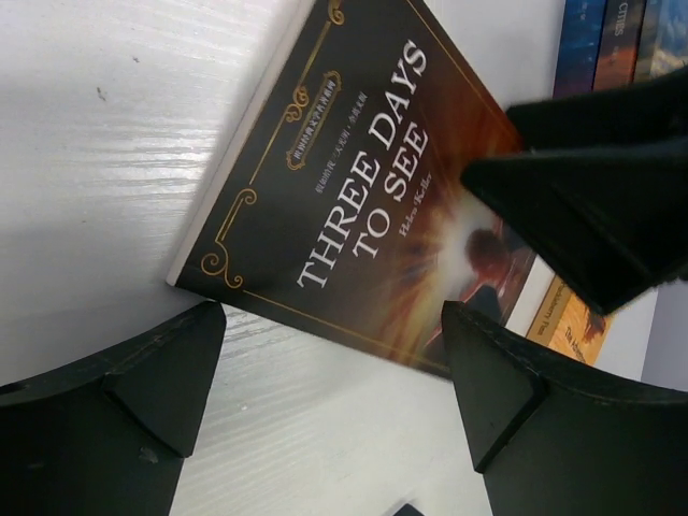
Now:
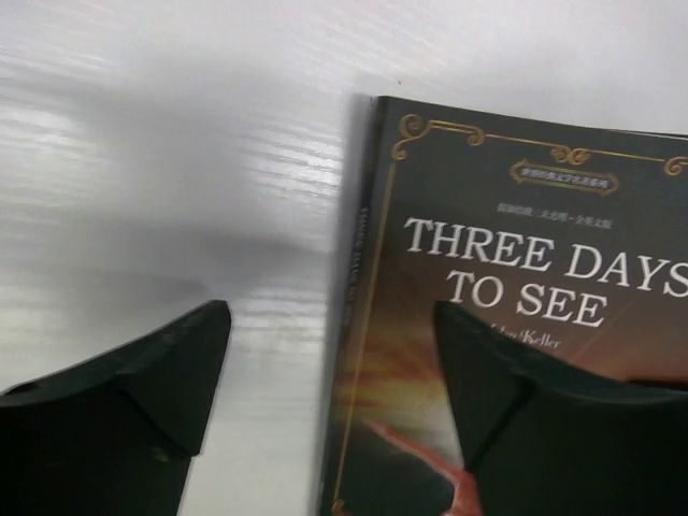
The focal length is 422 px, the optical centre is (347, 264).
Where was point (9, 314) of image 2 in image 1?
out of view
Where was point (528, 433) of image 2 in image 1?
on the gripper
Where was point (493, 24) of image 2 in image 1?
out of view
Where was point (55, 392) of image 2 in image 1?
on the gripper
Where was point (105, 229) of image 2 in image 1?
out of view
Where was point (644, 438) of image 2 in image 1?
on the gripper
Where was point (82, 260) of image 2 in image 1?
out of view
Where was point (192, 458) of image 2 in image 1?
on the gripper
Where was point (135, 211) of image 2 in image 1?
out of view
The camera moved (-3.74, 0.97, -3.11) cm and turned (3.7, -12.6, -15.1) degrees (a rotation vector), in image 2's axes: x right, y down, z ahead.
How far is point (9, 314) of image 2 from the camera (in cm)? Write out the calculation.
Match in image 1: out of view, so can't triangulate
Depth ≈ 13.2 cm
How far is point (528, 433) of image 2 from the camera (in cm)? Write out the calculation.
Match in image 1: it moves with the camera, so can't triangulate
Depth ≈ 7.4 cm
